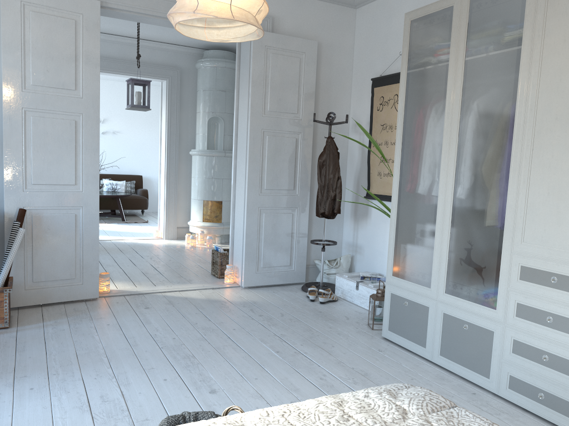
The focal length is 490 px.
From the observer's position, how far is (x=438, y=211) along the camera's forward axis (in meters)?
2.94

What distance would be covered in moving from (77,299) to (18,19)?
2109mm

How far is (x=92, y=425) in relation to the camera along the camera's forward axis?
2125 mm

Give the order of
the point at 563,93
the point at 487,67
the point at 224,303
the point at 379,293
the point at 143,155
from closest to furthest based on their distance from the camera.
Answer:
1. the point at 563,93
2. the point at 379,293
3. the point at 224,303
4. the point at 487,67
5. the point at 143,155

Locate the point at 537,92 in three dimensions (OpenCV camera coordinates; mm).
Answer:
(1216, -624, 2368)

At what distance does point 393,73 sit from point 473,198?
1468 millimetres

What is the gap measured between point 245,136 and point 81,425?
9.81ft

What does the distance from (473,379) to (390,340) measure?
707 millimetres

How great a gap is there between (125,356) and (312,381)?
111 cm

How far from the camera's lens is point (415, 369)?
9.52ft

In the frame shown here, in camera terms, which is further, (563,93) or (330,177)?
(330,177)

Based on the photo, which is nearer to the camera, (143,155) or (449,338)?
(449,338)

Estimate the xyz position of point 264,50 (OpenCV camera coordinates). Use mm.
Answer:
(-182, -1541, 4411)

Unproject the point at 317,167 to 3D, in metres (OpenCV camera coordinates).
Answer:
(0.32, -0.55, 4.91)

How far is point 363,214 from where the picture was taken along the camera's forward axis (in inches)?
190

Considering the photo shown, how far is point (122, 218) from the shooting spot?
9.23 m

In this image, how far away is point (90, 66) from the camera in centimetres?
377

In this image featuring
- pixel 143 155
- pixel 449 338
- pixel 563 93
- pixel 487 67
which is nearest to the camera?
pixel 563 93

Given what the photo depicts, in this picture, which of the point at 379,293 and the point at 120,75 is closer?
the point at 379,293

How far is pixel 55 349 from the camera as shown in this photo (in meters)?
2.94

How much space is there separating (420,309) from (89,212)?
2.60 meters

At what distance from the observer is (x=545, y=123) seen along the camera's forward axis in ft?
7.66

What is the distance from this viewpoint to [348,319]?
151 inches
